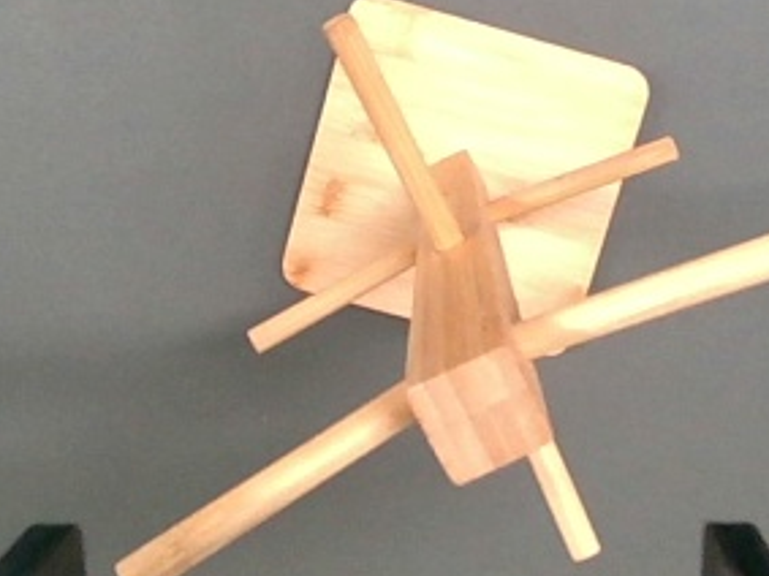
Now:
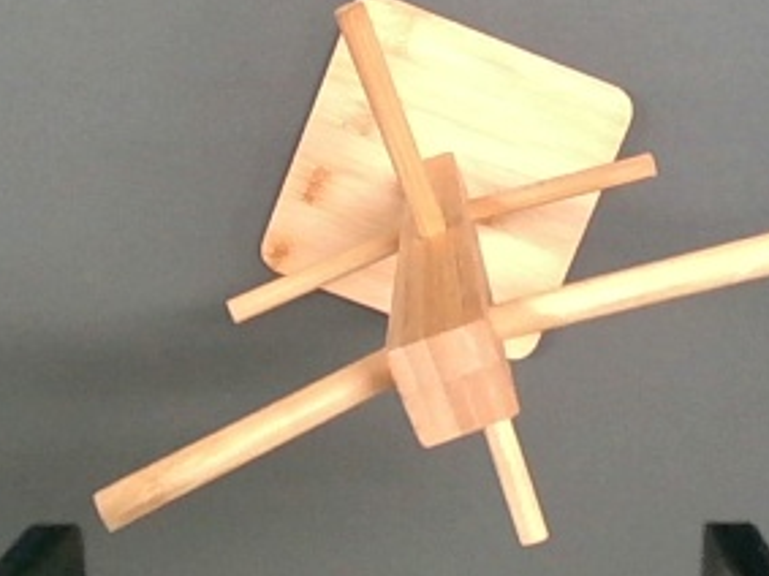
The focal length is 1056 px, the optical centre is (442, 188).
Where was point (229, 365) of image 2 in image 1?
[256, 386]
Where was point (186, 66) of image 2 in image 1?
[186, 89]
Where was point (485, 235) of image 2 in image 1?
[508, 234]
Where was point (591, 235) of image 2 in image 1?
[617, 223]
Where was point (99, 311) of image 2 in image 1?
[124, 345]
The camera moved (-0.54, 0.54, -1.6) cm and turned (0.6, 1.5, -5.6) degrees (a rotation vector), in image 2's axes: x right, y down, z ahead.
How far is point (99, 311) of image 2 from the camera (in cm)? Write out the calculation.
Same point in image 1: (124, 345)
Lens distortion: small
Corrected for the turn = (124, 345) rotated by (-0.6, -1.5, 5.6) degrees = (79, 324)
Shift in x = 79 - 99 = -20 px
Pixels from centre = 79 - 442 = -363 px
Depth = (focal length * move right - pixels from centre * move ahead) / shift = (1056 * (-0.54) - (-363) * (-1.6)) / (-20) = (-570.24 - 580.8) / (-20) = -1151.04 / (-20) = 57.6 cm
